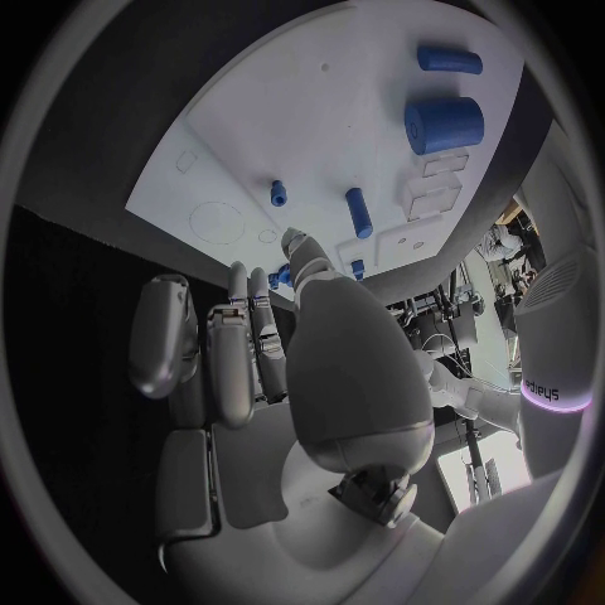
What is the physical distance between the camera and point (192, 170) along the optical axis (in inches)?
4.24

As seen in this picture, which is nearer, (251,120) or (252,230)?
(251,120)

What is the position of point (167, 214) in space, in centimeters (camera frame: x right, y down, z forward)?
(-13.4, -7.1, 13.4)

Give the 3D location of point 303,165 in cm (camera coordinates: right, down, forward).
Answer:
(0.4, -8.8, 11.9)

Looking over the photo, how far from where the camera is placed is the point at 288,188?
13.6cm

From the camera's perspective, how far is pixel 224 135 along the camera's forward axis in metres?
0.083

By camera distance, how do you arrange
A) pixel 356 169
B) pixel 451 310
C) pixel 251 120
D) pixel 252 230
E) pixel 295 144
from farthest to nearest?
pixel 451 310, pixel 252 230, pixel 356 169, pixel 295 144, pixel 251 120

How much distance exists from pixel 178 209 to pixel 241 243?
0.280 feet

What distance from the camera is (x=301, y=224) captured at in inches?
7.36

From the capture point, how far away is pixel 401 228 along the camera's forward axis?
215mm

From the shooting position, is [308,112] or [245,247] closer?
[308,112]

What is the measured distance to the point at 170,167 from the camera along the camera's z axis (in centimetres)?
9.7

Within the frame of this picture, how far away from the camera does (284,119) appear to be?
84 mm

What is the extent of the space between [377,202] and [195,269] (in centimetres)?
26.0

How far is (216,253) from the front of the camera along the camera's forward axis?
8.33 inches

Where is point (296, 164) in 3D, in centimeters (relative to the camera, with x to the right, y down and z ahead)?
(-0.1, -8.7, 11.7)

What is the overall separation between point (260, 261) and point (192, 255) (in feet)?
0.324

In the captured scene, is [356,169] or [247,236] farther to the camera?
[247,236]

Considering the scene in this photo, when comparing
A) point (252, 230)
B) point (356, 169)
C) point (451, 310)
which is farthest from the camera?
point (451, 310)

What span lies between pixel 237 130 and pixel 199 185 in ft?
0.203

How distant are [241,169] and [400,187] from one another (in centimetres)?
16.4

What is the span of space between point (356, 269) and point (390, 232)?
3.07 inches

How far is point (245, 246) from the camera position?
0.689ft
